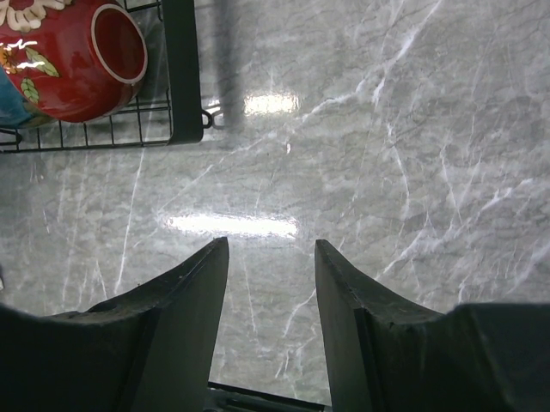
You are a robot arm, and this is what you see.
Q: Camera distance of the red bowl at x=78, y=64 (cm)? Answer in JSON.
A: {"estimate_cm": 24.8}
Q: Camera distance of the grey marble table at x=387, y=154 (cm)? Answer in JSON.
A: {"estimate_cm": 29.2}
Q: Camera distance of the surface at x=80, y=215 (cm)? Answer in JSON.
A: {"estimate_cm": 41.9}
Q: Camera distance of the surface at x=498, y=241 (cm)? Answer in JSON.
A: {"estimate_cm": 27.9}
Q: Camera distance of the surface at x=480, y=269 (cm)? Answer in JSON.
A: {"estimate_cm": 28.9}
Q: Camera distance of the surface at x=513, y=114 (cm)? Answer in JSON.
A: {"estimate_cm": 25.7}
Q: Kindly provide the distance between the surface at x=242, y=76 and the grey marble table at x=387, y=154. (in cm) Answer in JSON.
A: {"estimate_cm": 15.1}
